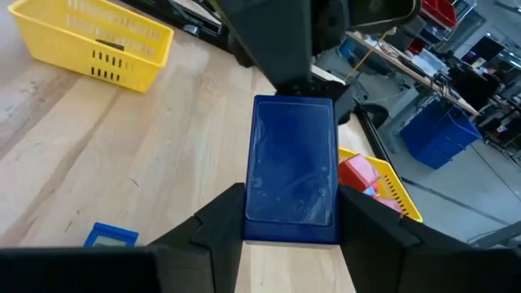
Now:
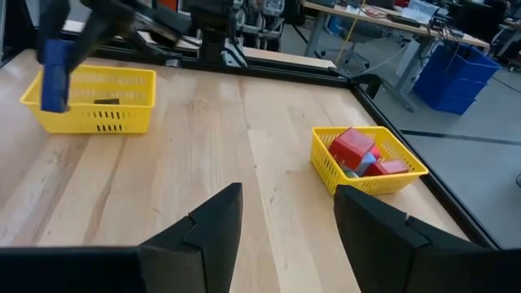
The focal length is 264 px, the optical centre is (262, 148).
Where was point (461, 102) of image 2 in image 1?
[439, 158]
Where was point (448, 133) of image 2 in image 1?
[420, 183]
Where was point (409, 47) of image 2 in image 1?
[408, 93]
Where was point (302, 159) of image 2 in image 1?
hidden
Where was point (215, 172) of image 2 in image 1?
[209, 158]
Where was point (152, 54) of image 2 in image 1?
[172, 13]
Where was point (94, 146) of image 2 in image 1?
[82, 89]
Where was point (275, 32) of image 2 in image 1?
hidden
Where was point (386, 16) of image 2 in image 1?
[398, 57]
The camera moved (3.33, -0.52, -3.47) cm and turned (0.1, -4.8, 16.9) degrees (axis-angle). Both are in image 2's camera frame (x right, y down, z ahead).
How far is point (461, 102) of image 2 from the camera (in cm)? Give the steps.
In image 1: (439, 158)
Lens distortion: small
Without the rotation = (439, 158) rotated by (-0.1, 4.8, -16.9) degrees = (468, 101)
Shift in x = 468 - 461 = 7 px, too small to triangulate
Depth ~ 282.3 cm
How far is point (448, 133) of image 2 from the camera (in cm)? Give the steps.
In image 1: (420, 183)
Lens distortion: small
Without the rotation = (420, 183) rotated by (-0.1, 4.8, -16.9) degrees = (455, 132)
Shift in x = 455 - 448 = 7 px, too small to triangulate
Depth ~ 252.9 cm
